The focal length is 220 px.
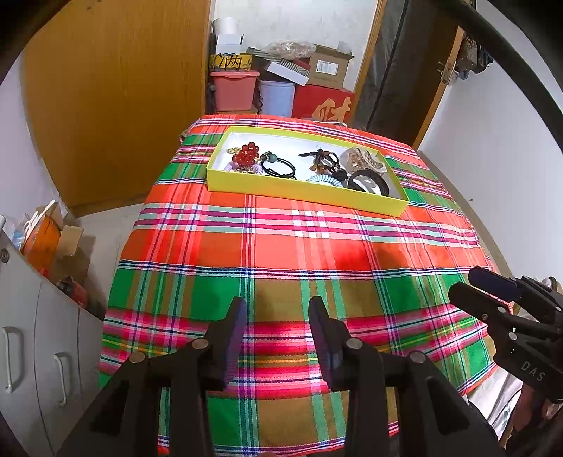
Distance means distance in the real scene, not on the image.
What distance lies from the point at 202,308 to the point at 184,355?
0.114 metres

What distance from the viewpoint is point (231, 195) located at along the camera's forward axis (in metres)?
0.263

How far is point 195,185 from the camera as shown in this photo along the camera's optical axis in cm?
26.6

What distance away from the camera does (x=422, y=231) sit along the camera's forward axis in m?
0.279

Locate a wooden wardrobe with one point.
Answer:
[116, 98]

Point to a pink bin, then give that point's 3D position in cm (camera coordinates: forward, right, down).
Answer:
(234, 89), at (77.4, -20.0, -69.9)

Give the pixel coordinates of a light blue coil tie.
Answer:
(326,179)

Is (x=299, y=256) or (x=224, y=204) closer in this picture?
(x=299, y=256)

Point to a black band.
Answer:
[369, 180]

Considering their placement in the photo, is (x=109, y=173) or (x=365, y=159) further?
(x=109, y=173)

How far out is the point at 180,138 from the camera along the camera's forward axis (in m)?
0.486

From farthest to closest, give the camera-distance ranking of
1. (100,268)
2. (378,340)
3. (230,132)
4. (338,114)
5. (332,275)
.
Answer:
(338,114) → (100,268) → (230,132) → (332,275) → (378,340)

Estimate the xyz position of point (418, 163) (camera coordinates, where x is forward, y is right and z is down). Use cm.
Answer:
(43.9, 35.4, -20.7)

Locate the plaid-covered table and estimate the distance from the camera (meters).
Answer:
[282, 260], 0.216 meters

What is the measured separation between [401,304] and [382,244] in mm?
81

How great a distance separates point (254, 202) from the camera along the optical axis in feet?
0.859

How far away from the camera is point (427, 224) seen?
0.951 feet

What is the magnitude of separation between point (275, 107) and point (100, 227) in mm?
1057

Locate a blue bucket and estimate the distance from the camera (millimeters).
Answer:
(278,96), 894 millimeters

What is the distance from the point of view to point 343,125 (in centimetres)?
102.7

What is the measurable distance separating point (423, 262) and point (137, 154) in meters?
0.954

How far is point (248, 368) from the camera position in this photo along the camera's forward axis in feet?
0.491

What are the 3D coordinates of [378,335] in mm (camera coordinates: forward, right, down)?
(178, 94, 86)
